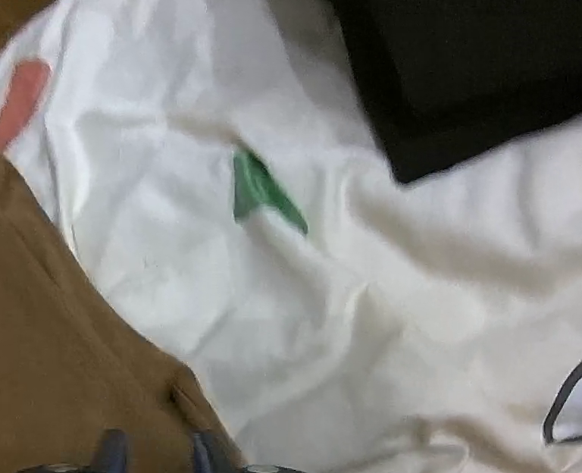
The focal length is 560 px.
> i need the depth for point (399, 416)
18cm
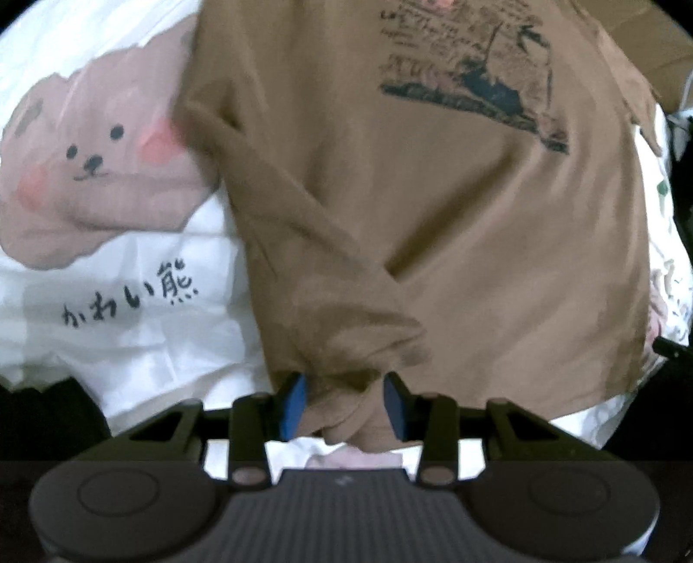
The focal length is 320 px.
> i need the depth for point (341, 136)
18cm
